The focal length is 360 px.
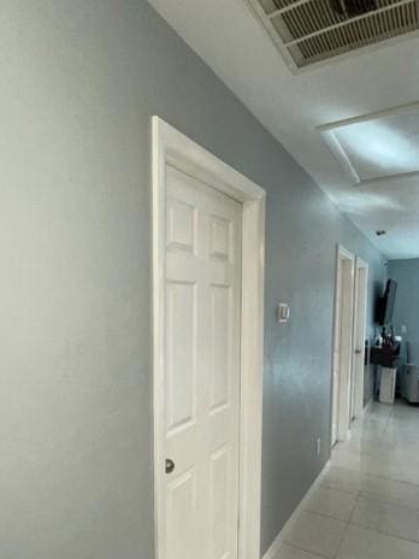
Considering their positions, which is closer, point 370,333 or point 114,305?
point 114,305

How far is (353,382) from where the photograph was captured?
15.3 ft

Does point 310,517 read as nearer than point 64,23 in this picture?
No

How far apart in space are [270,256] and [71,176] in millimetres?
1333

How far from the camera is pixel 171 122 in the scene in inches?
52.5

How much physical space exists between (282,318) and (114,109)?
154 centimetres

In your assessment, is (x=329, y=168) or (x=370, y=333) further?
(x=370, y=333)

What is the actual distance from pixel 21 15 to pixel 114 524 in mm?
1330

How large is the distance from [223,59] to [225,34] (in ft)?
0.44

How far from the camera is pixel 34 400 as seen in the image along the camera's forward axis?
2.65 ft

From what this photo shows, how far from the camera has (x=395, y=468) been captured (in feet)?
11.0

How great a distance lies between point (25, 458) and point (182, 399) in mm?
763

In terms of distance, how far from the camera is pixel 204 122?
1.52 metres

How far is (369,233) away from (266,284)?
3277 millimetres

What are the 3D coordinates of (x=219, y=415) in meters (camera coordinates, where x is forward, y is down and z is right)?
(1.72, 0.69, 0.05)

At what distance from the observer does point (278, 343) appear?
2207mm

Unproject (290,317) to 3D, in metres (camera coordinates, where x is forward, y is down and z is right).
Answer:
(2.40, 0.28, 0.54)

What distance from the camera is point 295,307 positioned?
248 centimetres

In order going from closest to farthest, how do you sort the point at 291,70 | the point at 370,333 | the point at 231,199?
the point at 291,70, the point at 231,199, the point at 370,333

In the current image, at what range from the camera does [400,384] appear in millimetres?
6132

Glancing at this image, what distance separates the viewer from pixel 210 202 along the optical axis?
1.70 meters

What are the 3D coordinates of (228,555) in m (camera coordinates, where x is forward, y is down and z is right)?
(1.76, 1.51, 0.10)

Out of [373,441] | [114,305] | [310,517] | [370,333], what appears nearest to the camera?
[114,305]
